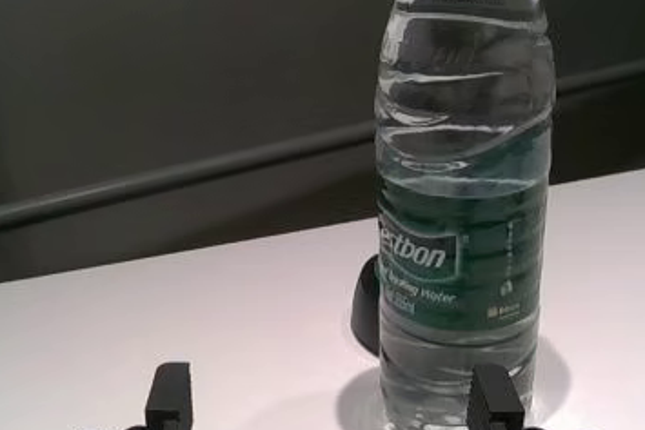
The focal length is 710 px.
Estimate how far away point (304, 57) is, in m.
0.967
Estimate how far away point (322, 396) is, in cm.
33.4
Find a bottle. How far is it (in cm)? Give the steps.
Position in the image: (467, 60)
Opposite edges: (377, 156), (549, 156)
Size in the image = 549 - 377 = 172 px
Real size: about 5.9 cm
Distance from the camera = focal length * real size / size in the image = 710 * 5.9 / 172 = 24.4 cm
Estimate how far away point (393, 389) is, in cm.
29.3
